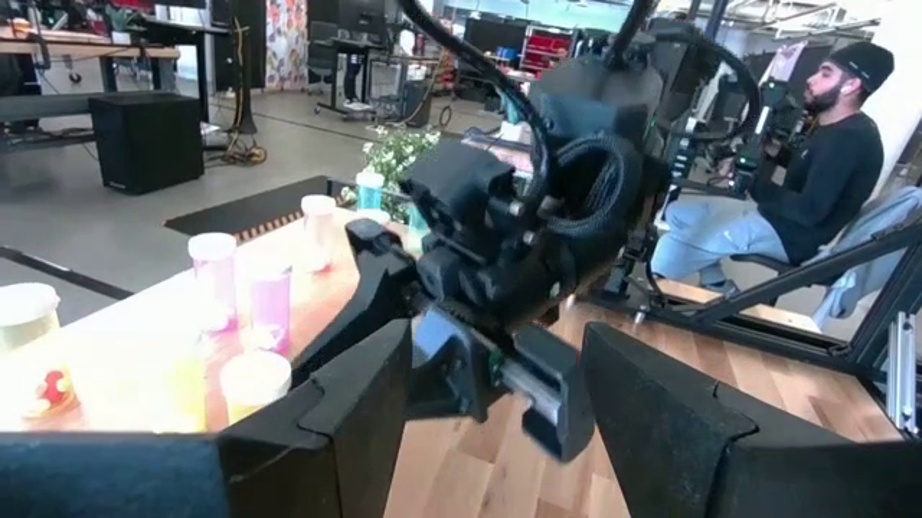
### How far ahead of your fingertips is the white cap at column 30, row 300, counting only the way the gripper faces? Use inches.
3.8 inches

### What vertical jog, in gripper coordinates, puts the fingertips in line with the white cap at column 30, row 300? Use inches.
Down 1.3 inches

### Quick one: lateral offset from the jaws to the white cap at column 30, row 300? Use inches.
Left 8.2 inches

